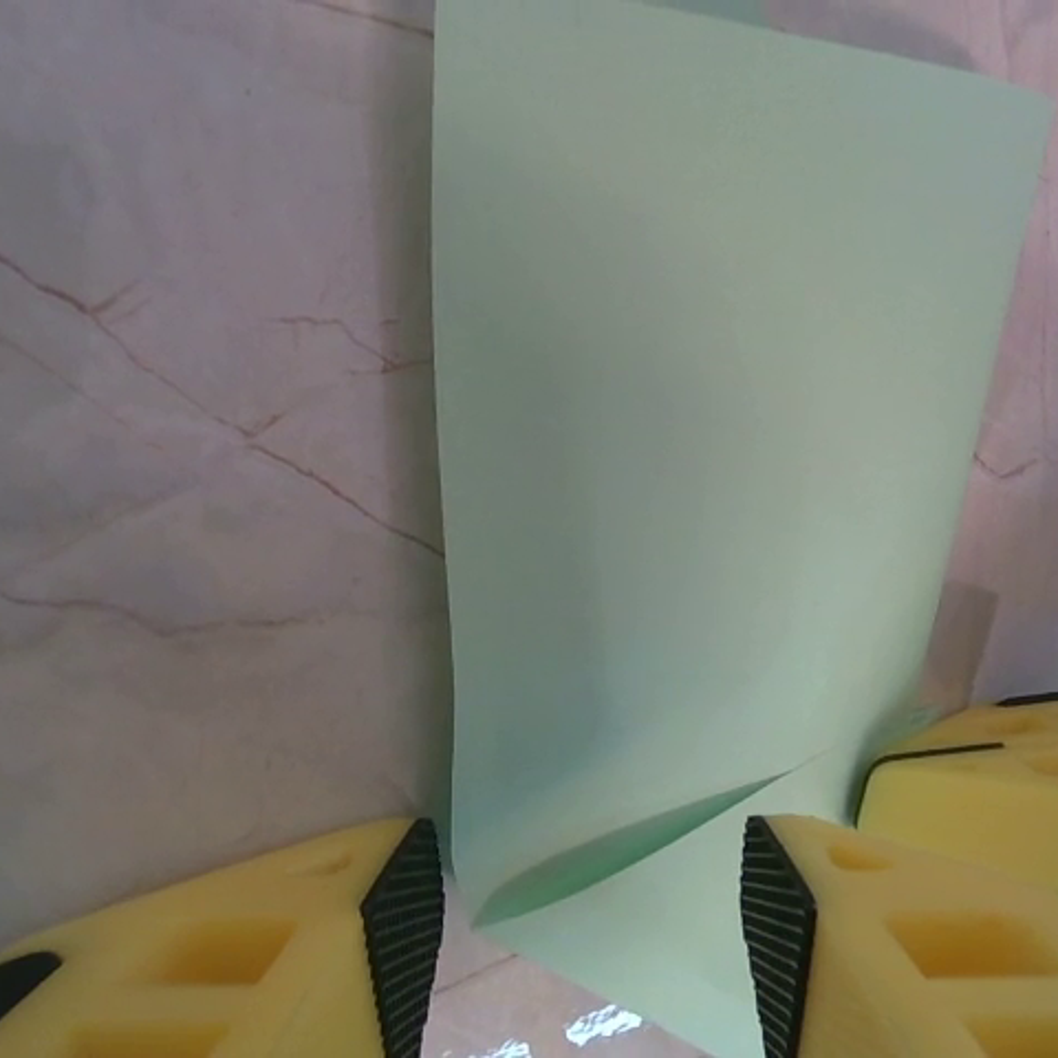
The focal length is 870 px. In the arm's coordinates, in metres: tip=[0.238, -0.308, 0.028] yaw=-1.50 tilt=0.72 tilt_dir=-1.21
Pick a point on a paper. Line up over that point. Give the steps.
Paper: at (728, 243)
Going straight down, the gripper lands at: (530, 818)
Gap right in the picture ≈ 0.029 m
Gap up in the picture ≈ 0.063 m
Picture right, in the arm's axes = (cos(yaw), sin(yaw)) = (cos(-1.50), sin(-1.50)) = (0.071, -0.997)
Picture up, in the arm's axes = (-sin(yaw), cos(yaw)) = (0.997, 0.071)
Move = gap right * picture right + gap up * picture up = 0.029 * (0.071, -0.997) + 0.063 * (0.997, 0.071) = (0.065, -0.024) m
Target = tip + move = (0.238, -0.308) + (0.065, -0.024) = (0.303, -0.332) m
Distance to move = sqrt(0.065^2 + (-0.024)^2) = 0.069 m
Lined up before the move (within 0.02 m)? 0.069 >= 0.02, so no
